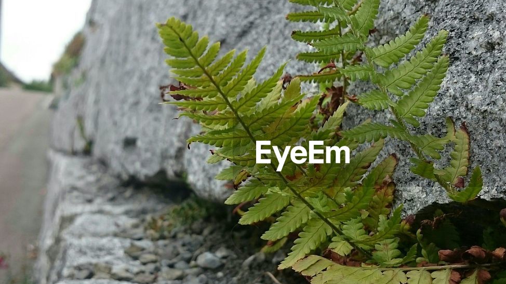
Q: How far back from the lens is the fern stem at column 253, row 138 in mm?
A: 413
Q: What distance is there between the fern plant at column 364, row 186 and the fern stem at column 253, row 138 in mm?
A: 64
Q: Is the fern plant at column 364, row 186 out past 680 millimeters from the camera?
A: no
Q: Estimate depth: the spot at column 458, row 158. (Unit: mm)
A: 434
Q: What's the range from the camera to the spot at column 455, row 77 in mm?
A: 458
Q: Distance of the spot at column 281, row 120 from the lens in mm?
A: 412
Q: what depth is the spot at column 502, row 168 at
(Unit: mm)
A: 425
